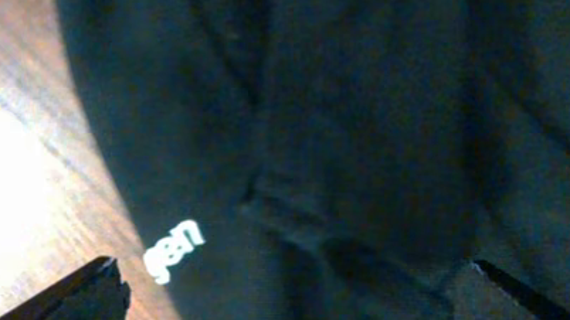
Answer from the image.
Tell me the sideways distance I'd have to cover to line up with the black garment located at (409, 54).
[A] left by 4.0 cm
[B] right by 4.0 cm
B
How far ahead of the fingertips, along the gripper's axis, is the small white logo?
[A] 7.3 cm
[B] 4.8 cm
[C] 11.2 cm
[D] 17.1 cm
B
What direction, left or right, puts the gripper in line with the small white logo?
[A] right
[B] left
B
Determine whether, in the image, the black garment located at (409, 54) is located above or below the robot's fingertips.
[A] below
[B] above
B
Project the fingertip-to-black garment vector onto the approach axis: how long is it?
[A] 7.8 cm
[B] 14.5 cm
A
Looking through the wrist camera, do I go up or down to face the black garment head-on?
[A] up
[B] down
A
